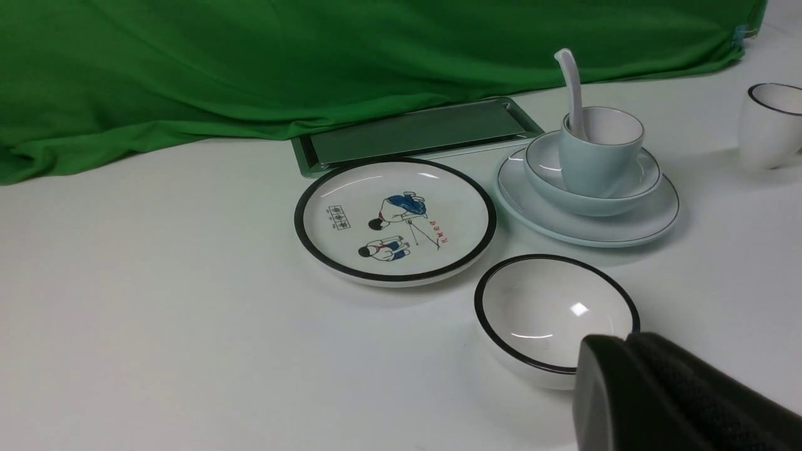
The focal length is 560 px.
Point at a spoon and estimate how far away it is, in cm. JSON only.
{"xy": [564, 57], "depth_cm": 50.0}
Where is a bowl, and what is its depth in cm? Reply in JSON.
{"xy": [549, 301], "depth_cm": 45.6}
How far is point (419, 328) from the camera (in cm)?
46.8
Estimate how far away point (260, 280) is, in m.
0.515
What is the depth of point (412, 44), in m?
0.700
